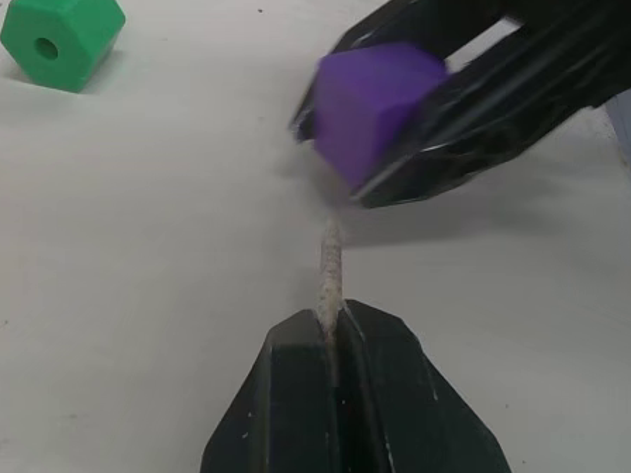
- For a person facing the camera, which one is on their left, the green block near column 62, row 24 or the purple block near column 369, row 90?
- The purple block
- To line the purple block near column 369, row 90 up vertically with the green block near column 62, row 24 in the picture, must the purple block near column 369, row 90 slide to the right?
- No
